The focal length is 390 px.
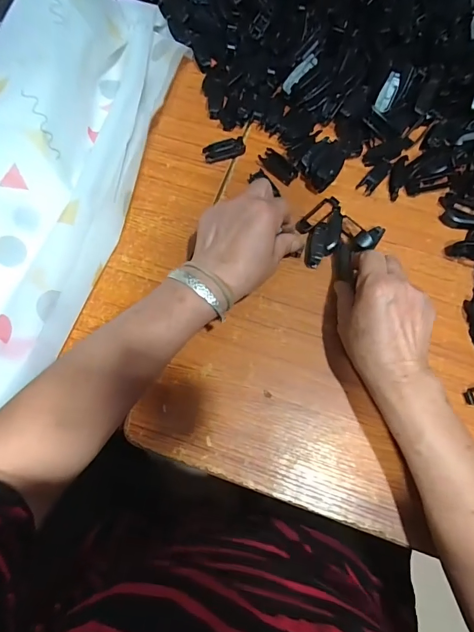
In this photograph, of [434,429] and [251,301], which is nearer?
[434,429]

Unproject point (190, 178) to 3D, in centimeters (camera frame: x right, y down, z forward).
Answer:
(-5.5, -16.2, 46.0)

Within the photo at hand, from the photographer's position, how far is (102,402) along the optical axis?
294 millimetres

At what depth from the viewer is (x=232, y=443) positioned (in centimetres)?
37.1

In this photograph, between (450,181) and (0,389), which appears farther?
(450,181)

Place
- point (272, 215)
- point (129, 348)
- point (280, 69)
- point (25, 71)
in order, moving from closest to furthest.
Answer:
1. point (129, 348)
2. point (272, 215)
3. point (25, 71)
4. point (280, 69)

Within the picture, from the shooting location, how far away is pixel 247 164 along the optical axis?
0.461 m

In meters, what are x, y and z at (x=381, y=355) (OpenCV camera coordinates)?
(0.120, 0.033, 0.326)

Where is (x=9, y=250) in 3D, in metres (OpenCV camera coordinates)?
(-0.231, -0.067, 0.399)

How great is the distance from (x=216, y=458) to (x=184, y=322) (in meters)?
0.140

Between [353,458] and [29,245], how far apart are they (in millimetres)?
389

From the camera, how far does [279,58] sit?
0.447m

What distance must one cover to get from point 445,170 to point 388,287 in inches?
8.13

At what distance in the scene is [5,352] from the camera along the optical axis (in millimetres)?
354

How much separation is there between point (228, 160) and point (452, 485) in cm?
39.4

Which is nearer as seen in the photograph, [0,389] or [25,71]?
[0,389]

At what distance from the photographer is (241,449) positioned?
0.370 meters

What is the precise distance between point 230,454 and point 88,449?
0.433 ft

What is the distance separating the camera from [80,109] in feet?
1.429

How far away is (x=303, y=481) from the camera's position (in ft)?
1.190

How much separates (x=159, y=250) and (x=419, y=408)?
298 mm

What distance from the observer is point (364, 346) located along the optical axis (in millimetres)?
332

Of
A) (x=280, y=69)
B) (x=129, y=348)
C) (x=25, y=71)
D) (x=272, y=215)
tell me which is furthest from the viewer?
(x=280, y=69)
